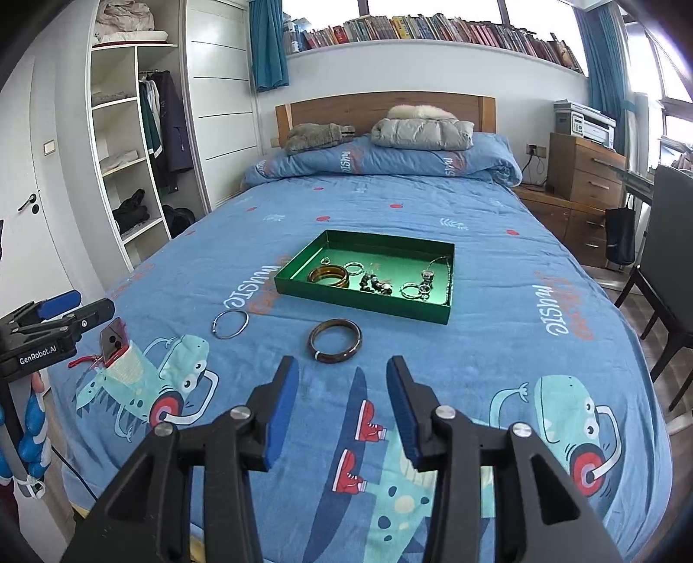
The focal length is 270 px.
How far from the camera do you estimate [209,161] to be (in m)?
1.417

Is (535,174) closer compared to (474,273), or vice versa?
(474,273)

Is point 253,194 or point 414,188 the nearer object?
point 414,188

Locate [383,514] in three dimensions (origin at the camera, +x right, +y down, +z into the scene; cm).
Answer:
(3.9, 21.0, 18.3)

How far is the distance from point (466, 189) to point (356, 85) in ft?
3.794

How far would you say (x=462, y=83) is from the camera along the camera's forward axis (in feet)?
4.060

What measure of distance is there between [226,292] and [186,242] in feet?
1.587

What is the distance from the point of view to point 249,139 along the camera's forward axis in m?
1.745

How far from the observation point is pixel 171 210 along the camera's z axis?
1.387m

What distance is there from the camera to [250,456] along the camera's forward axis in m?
0.063

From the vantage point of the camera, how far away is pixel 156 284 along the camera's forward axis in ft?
1.935

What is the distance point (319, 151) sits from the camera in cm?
134.6

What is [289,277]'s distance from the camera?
0.507 metres

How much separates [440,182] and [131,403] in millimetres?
1346

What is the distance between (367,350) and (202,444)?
0.299 meters

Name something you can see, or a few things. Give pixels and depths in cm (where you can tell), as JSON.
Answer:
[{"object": "green tray", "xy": [364, 302], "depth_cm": 41.4}, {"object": "dark bangle", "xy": [335, 345]}]

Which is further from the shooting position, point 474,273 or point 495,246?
point 495,246

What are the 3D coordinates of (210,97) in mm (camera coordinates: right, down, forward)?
(-874, -1277, 1239)
